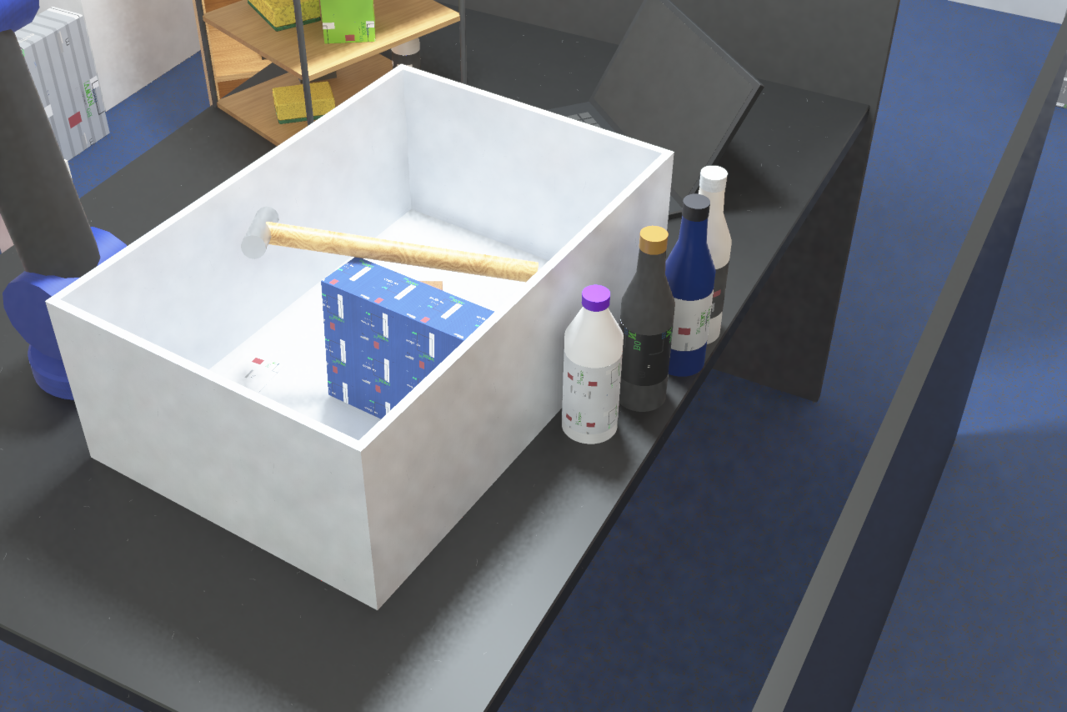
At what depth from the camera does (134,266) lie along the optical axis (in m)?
1.395

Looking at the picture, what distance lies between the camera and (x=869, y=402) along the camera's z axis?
2485mm

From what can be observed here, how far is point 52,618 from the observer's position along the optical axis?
128.6 cm

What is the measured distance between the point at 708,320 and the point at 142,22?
7.476 feet

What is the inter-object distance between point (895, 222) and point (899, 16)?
107.0 cm

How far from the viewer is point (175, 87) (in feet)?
11.130

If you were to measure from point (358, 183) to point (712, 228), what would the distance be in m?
0.479

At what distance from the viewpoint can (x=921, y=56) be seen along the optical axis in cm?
356.2

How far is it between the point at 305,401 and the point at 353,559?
0.312 m

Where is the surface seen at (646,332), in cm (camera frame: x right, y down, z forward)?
(12.5, -2.6, 144.6)

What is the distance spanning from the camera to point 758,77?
7.022 feet

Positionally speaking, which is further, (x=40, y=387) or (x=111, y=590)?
(x=40, y=387)

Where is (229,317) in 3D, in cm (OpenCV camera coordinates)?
(-36.4, -4.6, 156.7)

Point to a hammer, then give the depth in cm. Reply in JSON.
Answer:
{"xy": [378, 249], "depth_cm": 146.0}

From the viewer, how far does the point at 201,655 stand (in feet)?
4.113

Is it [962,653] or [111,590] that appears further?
[962,653]

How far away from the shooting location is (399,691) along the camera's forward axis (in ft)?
4.018

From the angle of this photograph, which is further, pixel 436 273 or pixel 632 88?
pixel 632 88
